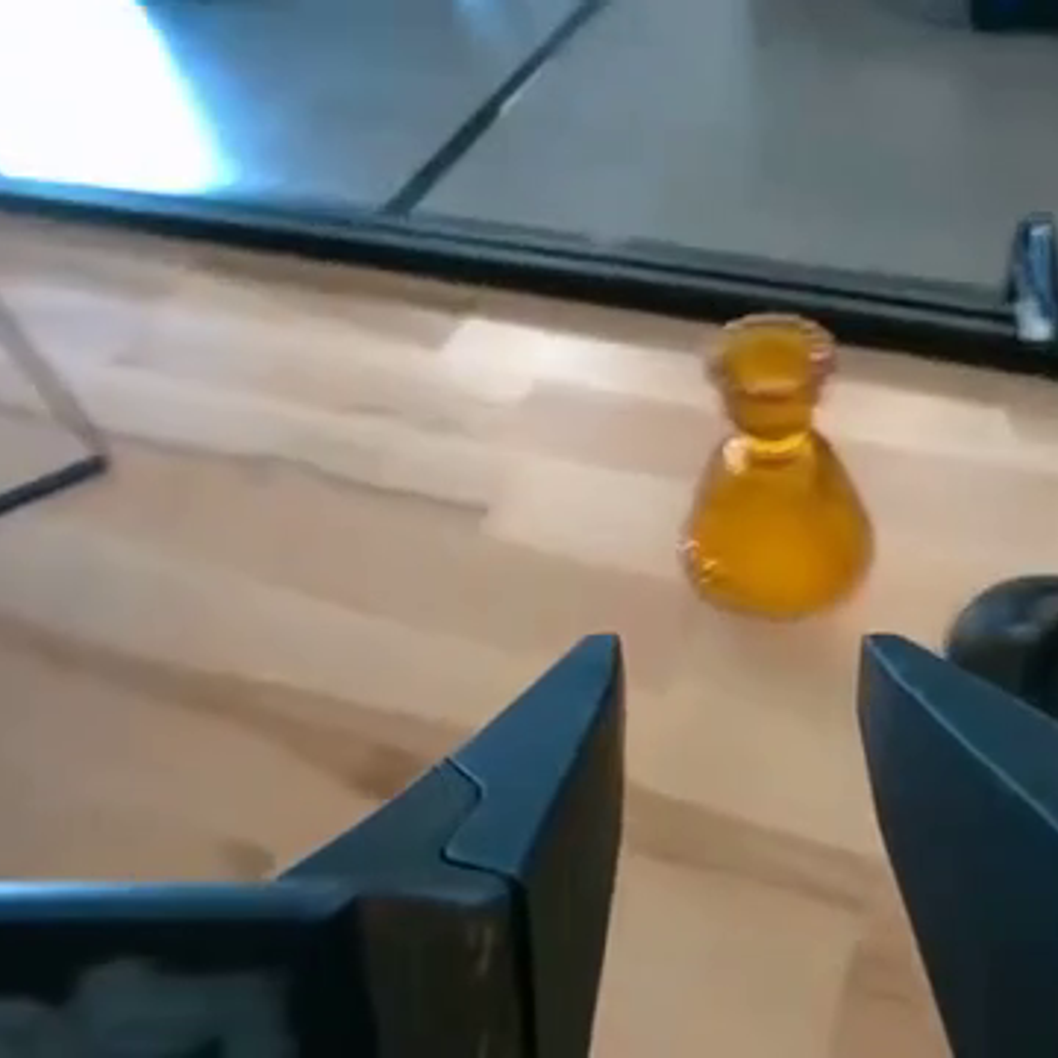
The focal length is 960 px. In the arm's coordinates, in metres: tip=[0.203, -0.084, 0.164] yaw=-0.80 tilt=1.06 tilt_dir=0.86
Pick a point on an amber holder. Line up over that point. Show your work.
Amber holder: at (777, 506)
Spot straight below the gripper: (821, 1048)
Offset right in the image ~ 0.001 m
Offset up in the image ~ 0.152 m
Image right, in the arm's axes = (cos(yaw), sin(yaw)) = (cos(-0.80), sin(-0.80)) = (0.697, -0.717)
Image up, in the arm's axes = (-sin(yaw), cos(yaw)) = (0.717, 0.697)
Move = offset right * image right + offset up * image up = 0.001 * (0.697, -0.717) + 0.152 * (0.717, 0.697) = (0.110, 0.105) m
New position = tip + move = (0.203, -0.084) + (0.110, 0.105) = (0.313, 0.021) m
Distance to move = sqrt(0.110**2 + 0.105**2) = 0.152 m
Lined up already (within 0.02 m)? 0.152 >= 0.02, so no
